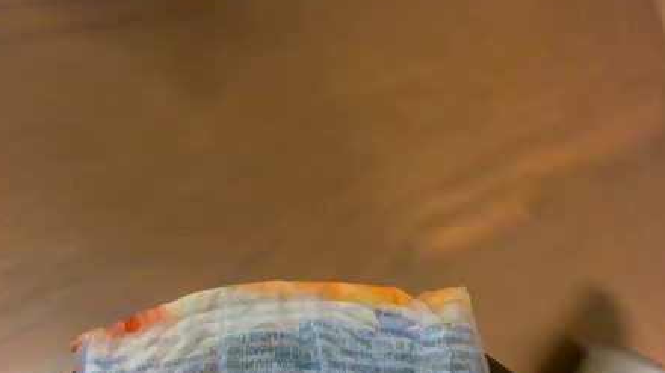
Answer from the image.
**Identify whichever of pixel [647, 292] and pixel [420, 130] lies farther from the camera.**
pixel [647, 292]

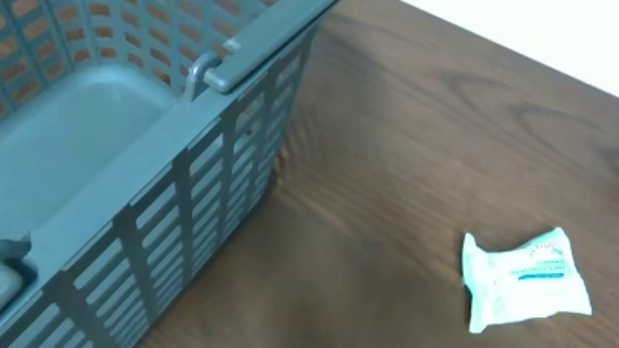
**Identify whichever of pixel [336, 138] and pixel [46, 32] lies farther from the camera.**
pixel [336, 138]

